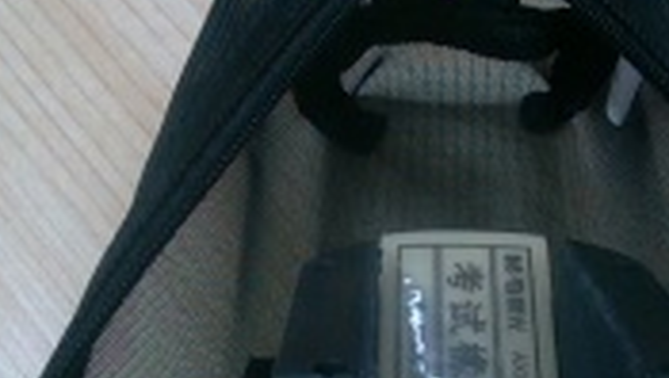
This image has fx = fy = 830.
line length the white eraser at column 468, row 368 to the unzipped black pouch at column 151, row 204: 0.04 m.
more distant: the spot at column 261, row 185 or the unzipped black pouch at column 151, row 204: The spot at column 261, row 185.
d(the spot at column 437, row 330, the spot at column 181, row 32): 0.13 m.
